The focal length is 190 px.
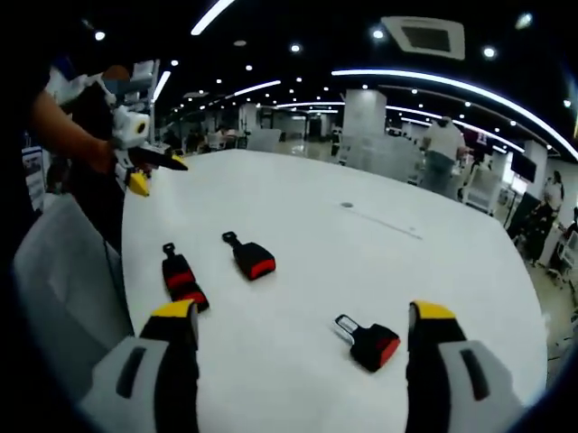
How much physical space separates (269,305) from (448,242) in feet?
1.603

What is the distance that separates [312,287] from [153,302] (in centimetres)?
25.3

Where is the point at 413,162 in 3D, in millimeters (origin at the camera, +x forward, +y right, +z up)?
(1116, 833, 411)

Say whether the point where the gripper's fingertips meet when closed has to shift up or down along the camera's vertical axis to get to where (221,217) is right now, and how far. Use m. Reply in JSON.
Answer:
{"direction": "up", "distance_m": 0.070}

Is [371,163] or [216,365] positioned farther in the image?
[371,163]

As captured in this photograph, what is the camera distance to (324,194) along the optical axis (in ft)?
2.152

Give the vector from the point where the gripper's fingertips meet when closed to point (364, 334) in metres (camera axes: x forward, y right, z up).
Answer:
(0.051, 0.074, -0.065)

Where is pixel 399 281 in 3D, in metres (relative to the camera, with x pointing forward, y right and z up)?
(0.285, 0.182, -0.106)

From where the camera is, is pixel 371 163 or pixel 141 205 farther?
pixel 371 163

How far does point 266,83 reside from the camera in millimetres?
4592

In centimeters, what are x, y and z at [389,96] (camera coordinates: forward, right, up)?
(433.4, 285.1, 375.0)

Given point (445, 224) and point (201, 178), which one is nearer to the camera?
point (445, 224)

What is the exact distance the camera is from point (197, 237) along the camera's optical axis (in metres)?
0.377

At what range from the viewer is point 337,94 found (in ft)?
16.287

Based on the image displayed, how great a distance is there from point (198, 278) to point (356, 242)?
1.041 ft

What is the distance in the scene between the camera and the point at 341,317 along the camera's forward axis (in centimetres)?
21.9

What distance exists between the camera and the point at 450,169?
194.4cm

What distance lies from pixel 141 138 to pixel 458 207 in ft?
3.846

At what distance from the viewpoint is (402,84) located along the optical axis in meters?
3.335

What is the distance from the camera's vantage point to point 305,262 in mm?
331

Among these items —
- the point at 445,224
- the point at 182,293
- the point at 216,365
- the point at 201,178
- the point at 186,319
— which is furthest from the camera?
the point at 201,178

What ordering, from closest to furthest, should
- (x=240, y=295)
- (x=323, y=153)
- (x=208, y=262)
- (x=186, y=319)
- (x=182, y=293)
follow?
1. (x=186, y=319)
2. (x=182, y=293)
3. (x=240, y=295)
4. (x=208, y=262)
5. (x=323, y=153)

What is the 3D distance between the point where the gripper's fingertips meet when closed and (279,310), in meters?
0.128

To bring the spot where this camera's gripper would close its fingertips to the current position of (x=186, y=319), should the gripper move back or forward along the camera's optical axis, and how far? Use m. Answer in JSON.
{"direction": "back", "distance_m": 0.047}

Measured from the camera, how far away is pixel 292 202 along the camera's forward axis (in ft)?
1.872

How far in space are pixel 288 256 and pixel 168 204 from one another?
18.27 inches

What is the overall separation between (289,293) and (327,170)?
0.842 metres
